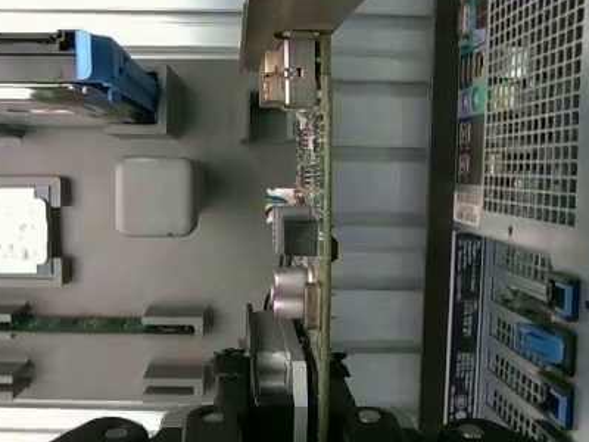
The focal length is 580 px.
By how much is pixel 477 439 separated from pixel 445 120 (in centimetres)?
25.7

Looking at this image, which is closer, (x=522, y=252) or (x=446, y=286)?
(x=522, y=252)

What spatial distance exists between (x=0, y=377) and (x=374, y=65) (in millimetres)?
284

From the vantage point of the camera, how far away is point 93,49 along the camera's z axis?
0.592 ft

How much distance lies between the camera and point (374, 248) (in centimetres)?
35.7

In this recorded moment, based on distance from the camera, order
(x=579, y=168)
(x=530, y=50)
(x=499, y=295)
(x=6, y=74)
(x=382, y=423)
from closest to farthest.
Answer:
1. (x=382, y=423)
2. (x=6, y=74)
3. (x=579, y=168)
4. (x=530, y=50)
5. (x=499, y=295)

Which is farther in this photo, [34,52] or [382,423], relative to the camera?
[34,52]

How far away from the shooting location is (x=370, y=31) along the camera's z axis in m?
0.344

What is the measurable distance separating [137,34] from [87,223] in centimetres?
11.7

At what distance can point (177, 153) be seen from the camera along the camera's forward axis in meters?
0.340

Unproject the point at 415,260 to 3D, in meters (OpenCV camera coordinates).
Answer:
(0.073, 0.023, 0.359)

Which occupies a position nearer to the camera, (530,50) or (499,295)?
(530,50)

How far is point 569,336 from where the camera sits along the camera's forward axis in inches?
8.63

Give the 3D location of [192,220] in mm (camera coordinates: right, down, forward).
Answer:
(-37, 0, 207)

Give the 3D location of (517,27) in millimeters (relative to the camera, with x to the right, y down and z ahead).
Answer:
(99, -87, 264)

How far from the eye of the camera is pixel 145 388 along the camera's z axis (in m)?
0.332

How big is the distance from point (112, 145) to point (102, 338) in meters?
0.117

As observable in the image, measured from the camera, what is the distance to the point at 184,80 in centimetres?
33.6

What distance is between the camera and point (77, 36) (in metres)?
0.179

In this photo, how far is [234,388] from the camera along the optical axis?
4.93 inches

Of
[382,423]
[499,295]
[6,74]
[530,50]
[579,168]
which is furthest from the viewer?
[499,295]

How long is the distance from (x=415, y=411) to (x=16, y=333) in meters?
0.241

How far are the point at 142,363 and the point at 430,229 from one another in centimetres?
19.1
